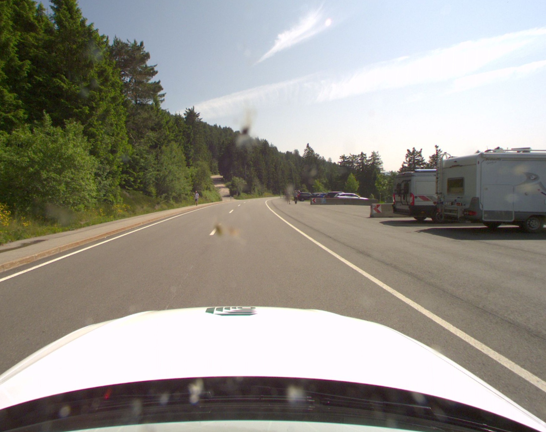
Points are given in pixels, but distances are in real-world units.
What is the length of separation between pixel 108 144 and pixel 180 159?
19211mm

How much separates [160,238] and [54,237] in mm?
4129

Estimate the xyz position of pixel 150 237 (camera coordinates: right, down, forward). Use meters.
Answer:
(-4.39, 0.76, 10.33)

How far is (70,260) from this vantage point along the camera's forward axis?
6.76m

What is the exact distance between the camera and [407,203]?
53.6ft

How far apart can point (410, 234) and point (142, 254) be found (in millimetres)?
9166

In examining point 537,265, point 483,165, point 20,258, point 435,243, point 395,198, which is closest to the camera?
point 20,258

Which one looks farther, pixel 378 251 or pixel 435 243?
pixel 435 243

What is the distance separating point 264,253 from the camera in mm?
7834

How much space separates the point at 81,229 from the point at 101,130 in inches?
380

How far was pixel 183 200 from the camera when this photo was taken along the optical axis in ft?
126

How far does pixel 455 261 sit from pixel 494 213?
627 centimetres

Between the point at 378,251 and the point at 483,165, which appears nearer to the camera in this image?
the point at 378,251

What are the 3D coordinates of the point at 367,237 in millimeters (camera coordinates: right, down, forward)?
(2983, 670, 10826)

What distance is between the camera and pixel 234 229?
41.1ft

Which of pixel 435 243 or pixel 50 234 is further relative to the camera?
pixel 50 234

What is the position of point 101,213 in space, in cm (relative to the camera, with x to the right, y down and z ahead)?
(-1074, -11, 1762)

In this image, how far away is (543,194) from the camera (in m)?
12.4

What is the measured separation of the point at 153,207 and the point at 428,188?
22.0 meters

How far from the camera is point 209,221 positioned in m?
15.7

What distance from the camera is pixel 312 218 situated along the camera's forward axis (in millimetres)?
18437

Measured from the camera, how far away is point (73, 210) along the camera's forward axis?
13600 mm

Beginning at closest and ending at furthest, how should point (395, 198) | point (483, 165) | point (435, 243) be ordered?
point (435, 243)
point (483, 165)
point (395, 198)
